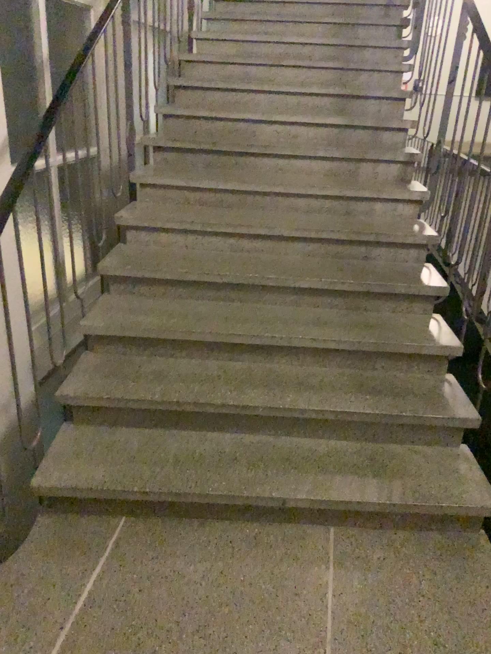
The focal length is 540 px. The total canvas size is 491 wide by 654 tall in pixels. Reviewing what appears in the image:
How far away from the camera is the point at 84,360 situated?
2303 millimetres

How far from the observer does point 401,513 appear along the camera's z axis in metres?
1.92

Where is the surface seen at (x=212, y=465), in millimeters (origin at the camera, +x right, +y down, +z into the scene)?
(-117, 528, 1979)

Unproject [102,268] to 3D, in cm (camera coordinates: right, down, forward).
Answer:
(-67, -24, 258)

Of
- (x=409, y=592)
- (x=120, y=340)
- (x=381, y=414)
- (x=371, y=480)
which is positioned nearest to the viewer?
(x=409, y=592)

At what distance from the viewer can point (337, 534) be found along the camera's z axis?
1881 mm

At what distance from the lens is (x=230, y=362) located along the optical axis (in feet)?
7.29

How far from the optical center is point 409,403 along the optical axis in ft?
7.11

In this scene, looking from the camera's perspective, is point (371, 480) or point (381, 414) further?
point (381, 414)

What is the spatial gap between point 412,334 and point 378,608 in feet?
3.69

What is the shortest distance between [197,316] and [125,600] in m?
1.14

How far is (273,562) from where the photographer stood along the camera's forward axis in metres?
1.76

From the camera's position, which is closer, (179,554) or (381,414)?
(179,554)

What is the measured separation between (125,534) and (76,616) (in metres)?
0.33

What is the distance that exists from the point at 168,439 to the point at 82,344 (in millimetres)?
627

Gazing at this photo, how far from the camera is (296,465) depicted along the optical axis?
6.57 ft

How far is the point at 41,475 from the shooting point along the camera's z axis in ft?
6.22

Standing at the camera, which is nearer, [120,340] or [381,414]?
[381,414]

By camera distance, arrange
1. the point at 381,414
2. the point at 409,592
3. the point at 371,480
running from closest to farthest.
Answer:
the point at 409,592 < the point at 371,480 < the point at 381,414

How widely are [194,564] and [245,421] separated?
25.0 inches

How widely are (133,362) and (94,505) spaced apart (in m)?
0.59

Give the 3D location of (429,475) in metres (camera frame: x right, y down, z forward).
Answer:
(0.67, 0.57, 1.98)

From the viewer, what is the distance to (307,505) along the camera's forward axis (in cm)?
192
